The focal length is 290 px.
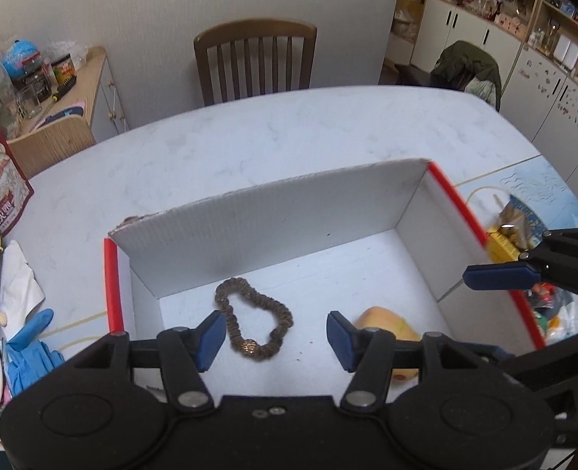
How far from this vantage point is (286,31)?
31.87 inches

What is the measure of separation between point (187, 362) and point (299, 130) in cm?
39.1

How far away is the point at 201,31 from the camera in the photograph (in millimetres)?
784

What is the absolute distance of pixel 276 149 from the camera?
38.1 cm

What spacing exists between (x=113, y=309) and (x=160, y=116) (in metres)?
1.060

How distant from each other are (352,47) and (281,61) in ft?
1.354

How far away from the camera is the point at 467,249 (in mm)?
207

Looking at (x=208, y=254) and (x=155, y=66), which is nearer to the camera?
(x=208, y=254)

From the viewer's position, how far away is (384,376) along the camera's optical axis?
6.6 cm

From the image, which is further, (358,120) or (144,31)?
(144,31)

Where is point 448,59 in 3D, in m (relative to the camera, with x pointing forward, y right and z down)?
(1.311, 0.994, -1.098)

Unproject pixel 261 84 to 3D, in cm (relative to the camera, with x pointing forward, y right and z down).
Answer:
(98.3, -9.9, -58.1)

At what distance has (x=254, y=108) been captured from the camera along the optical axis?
0.441 meters

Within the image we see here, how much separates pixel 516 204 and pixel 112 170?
2.124 ft

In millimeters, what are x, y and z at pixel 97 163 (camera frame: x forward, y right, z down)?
(353, -290, -113)

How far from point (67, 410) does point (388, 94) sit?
63.8 cm

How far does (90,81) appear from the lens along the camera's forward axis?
49.9 cm

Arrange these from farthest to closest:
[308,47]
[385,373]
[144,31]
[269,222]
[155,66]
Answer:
[308,47]
[155,66]
[144,31]
[269,222]
[385,373]

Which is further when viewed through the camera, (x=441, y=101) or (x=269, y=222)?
(x=441, y=101)

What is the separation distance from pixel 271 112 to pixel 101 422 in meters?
0.462

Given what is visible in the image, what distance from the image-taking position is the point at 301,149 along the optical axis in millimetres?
384

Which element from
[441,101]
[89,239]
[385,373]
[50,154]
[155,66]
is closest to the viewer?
[385,373]

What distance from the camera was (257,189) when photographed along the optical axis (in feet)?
0.634
